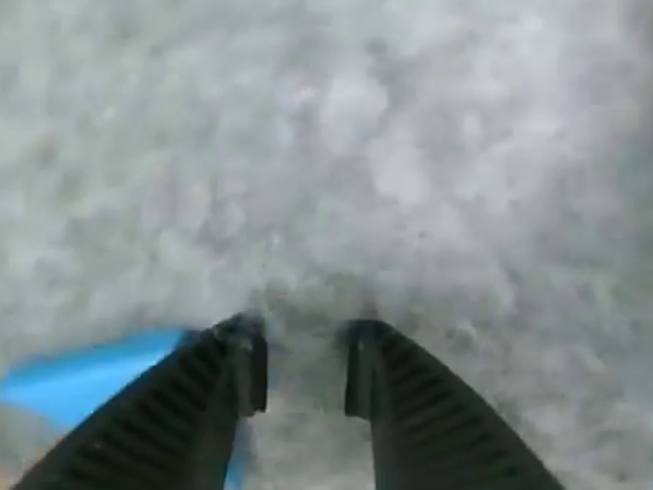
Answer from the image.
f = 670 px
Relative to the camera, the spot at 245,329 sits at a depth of 4.6 in.
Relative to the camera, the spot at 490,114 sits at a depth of 4.0 in.
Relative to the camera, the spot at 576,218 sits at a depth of 4.3 in.
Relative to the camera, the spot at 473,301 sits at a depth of 4.6 in.
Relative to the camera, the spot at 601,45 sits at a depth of 3.8 in.
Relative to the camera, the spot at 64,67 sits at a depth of 3.8 in.
